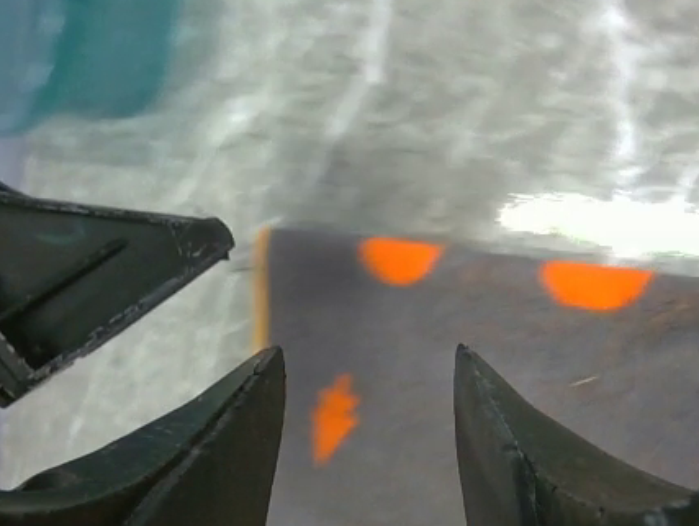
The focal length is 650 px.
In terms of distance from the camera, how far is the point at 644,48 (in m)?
0.203

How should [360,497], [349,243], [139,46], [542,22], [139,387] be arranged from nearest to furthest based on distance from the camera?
[542,22]
[360,497]
[349,243]
[139,46]
[139,387]

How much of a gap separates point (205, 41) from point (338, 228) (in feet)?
0.574

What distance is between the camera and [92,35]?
382mm

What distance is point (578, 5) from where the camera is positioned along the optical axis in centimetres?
22.1

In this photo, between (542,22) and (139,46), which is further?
(139,46)

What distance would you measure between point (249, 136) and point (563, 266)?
206 mm

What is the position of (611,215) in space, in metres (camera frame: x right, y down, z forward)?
(0.086, -0.016, 0.208)

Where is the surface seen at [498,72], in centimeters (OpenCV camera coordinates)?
(5.7, -7.2, 24.4)

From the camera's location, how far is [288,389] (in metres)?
0.319

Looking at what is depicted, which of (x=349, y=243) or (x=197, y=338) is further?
(x=197, y=338)

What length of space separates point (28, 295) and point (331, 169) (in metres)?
0.145

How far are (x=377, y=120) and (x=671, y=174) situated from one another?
13.5 cm

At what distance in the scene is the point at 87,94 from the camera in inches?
15.97

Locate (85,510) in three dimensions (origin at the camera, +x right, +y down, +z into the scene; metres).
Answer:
(-0.024, 0.022, 0.059)

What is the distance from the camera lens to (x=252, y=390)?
116 millimetres

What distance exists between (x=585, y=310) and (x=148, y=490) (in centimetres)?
17.2

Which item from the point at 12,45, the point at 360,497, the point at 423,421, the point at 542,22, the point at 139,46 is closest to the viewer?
the point at 542,22

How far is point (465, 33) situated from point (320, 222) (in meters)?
0.110

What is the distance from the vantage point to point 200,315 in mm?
392

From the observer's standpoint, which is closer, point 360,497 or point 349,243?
point 360,497

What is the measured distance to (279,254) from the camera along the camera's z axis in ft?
1.103

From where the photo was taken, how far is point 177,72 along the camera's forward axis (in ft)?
1.405
